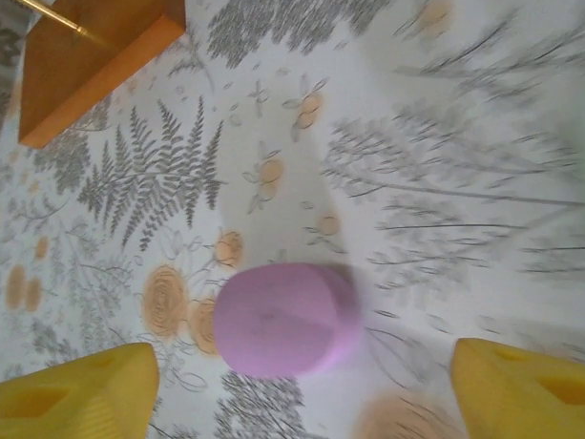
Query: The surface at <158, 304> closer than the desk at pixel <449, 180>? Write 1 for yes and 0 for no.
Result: 0
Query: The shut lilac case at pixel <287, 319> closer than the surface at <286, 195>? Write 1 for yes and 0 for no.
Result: 1
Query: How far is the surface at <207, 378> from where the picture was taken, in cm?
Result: 18.4 centimeters
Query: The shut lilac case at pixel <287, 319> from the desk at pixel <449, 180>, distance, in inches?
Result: 3.0 inches
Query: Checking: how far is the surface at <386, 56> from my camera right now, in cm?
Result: 15.3 centimeters
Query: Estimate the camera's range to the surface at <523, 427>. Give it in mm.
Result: 66 millimeters
